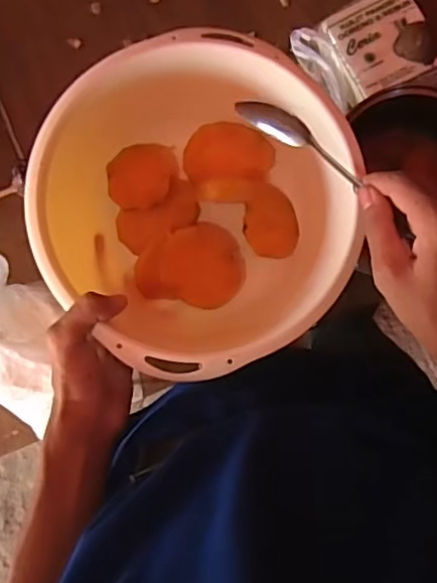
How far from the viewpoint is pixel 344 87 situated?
0.639 meters

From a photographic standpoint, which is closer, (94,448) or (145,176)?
(94,448)

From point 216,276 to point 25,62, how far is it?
36.5 centimetres

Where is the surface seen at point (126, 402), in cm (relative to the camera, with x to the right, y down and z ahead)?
(-6.8, 8.2, 46.0)

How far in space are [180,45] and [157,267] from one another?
178mm

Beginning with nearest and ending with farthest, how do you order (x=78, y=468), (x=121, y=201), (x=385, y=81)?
(x=78, y=468) → (x=121, y=201) → (x=385, y=81)

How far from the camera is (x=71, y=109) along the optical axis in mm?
448

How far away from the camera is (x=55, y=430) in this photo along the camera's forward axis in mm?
421

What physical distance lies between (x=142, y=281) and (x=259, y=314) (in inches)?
4.15

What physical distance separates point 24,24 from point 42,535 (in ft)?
1.801

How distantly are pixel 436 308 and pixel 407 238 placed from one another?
5.1cm

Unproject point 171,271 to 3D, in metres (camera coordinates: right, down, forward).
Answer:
(-0.039, -0.018, 0.511)

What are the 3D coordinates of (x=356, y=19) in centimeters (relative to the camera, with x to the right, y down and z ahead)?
(15.0, -29.6, 62.7)

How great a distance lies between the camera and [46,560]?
1.287ft

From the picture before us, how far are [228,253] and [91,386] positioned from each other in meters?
0.166

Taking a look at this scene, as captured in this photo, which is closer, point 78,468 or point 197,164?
point 78,468

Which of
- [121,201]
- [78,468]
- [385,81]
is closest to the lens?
[78,468]

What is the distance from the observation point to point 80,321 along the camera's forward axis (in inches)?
16.63

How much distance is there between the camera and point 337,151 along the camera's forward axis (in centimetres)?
45.1

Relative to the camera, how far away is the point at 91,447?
426 millimetres

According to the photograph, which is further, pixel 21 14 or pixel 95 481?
pixel 21 14

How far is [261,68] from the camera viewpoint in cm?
45.0

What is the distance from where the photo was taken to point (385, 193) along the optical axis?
0.368 m
